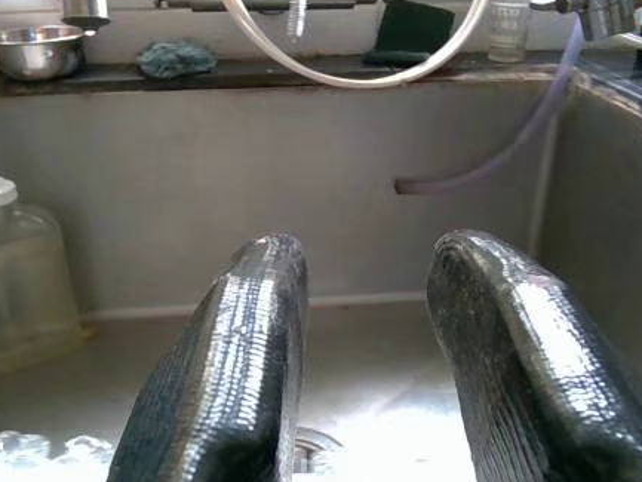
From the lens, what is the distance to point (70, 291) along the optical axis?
0.53 meters

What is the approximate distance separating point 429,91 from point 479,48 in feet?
0.25

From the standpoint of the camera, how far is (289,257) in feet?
0.29

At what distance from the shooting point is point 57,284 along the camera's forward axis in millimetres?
507

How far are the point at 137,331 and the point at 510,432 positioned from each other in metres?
0.53

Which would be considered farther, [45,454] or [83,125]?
[83,125]

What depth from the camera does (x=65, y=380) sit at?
50.2cm

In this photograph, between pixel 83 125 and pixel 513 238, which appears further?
pixel 513 238

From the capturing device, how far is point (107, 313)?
57.3 centimetres

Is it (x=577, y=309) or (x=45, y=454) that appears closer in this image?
(x=577, y=309)

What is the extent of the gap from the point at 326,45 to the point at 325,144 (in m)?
0.09

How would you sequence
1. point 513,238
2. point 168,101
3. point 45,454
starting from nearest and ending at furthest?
point 45,454, point 168,101, point 513,238

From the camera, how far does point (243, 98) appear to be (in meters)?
0.49

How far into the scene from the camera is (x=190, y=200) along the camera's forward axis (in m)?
0.53

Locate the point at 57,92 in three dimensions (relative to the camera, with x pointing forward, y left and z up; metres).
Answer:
(0.475, 0.214, 0.121)

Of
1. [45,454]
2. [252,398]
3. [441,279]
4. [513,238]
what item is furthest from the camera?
[513,238]

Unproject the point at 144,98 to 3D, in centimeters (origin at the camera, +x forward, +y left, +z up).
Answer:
(48.8, 14.7, 11.9)

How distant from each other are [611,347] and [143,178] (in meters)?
0.49

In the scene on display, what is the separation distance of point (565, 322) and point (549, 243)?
1.669 ft

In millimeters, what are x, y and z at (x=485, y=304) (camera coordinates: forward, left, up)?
(76, -21, -8)

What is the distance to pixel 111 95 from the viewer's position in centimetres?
48.5

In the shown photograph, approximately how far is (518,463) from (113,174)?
0.50 meters

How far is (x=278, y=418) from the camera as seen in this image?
6.2 centimetres
